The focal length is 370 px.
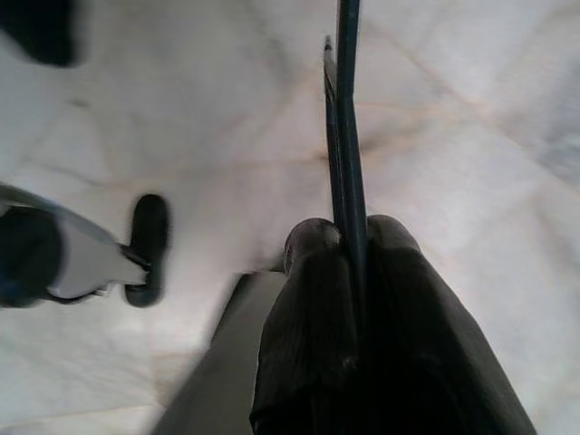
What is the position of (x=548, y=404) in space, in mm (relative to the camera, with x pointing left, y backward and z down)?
(-442, -622, 331)

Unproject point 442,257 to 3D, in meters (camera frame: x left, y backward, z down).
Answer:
(-0.261, -0.623, 0.079)

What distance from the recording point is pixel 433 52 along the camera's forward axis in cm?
61.9

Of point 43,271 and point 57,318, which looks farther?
point 57,318

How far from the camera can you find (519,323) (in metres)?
0.62

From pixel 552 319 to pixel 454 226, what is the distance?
23.0cm

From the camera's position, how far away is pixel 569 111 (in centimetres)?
61.0

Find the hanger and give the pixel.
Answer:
(345,108)

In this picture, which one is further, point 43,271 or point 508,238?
point 508,238

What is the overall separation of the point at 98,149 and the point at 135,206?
12.5 centimetres

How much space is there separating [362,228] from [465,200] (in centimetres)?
61.0

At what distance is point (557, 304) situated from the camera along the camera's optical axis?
2.025 feet

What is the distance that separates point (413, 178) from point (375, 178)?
2.54 inches

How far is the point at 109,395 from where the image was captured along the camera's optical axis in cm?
65.4

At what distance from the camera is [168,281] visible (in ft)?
2.10

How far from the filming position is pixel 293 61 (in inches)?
24.66

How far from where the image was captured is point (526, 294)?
61.9 centimetres
